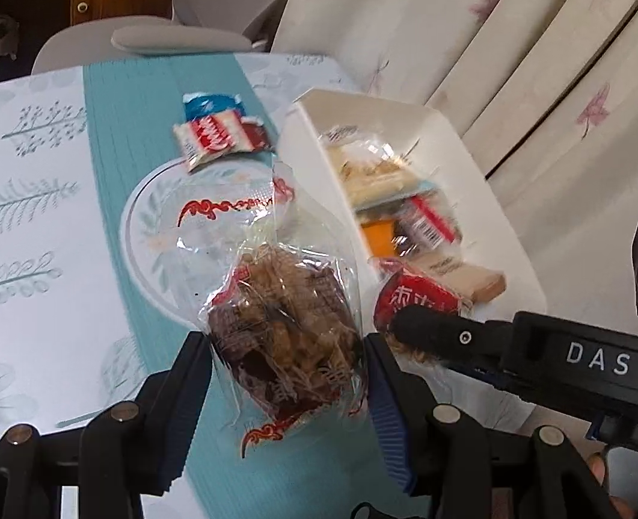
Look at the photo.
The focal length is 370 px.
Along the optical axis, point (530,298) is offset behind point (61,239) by 13 cm.
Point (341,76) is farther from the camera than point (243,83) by 11 cm.
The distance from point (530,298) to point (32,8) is 175 cm.
